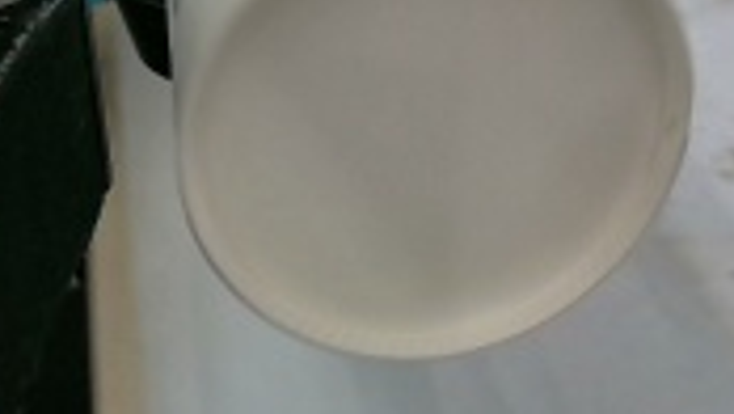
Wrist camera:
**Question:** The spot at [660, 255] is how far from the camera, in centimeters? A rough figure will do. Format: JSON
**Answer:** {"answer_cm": 24}

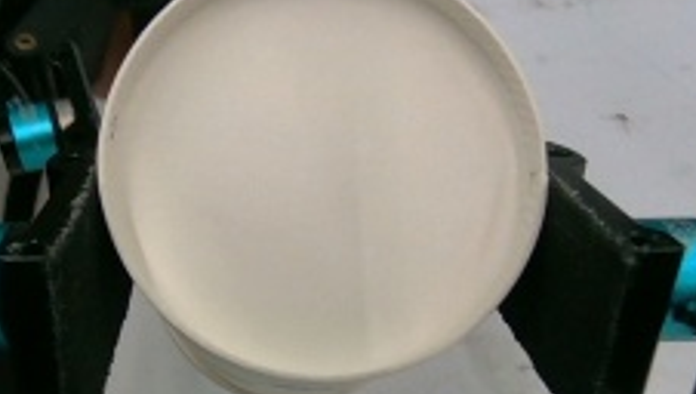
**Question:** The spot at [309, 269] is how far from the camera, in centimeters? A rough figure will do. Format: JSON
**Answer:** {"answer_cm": 9}

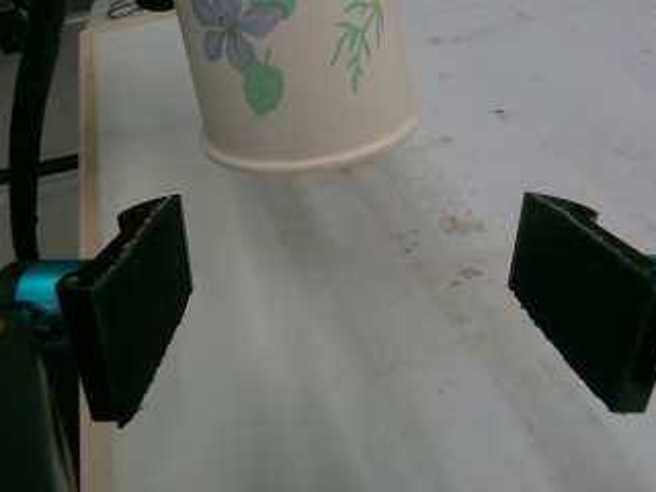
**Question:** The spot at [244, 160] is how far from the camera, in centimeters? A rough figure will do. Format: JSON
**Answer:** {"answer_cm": 16}

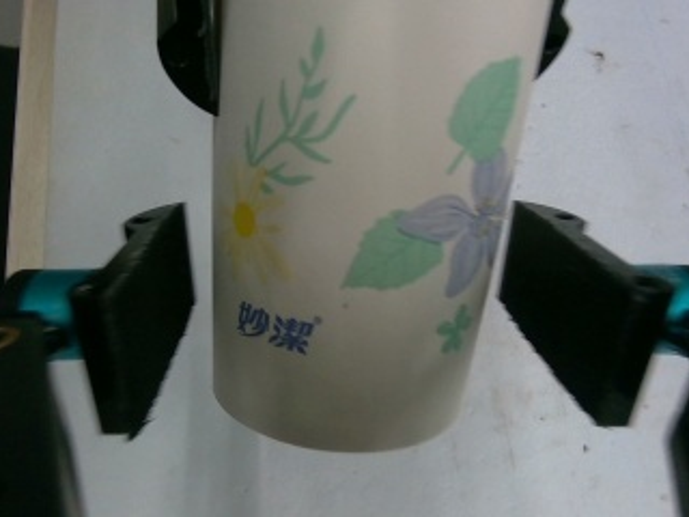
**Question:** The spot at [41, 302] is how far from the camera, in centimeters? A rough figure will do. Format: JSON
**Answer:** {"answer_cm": 7}

